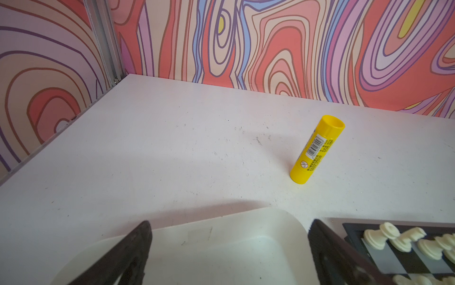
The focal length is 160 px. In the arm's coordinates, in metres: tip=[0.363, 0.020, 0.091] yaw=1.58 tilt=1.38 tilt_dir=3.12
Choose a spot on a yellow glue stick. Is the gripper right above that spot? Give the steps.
Yellow glue stick: at (316, 152)
Going straight down, the gripper lands at: (213, 275)
Error right in the image ≈ 0.115 m
Error up in the image ≈ 0.103 m
Image right, in the arm's axes = (cos(yaw), sin(yaw)) = (cos(1.58), sin(1.58)) = (-0.009, 1.000)
Image up, in the arm's axes = (-sin(yaw), cos(yaw)) = (-1.000, -0.009)
Move = error right * image right + error up * image up = 0.115 * (-0.009, 1.000) + 0.103 * (-1.000, -0.009) = (-0.104, 0.114) m
Goal = tip + move = (0.363, 0.020) + (-0.104, 0.114) = (0.259, 0.134) m
Distance to move = sqrt((-0.104)^2 + 0.114^2) = 0.154 m
Lined up (within 0.02 m)? 0.154 >= 0.02, so no
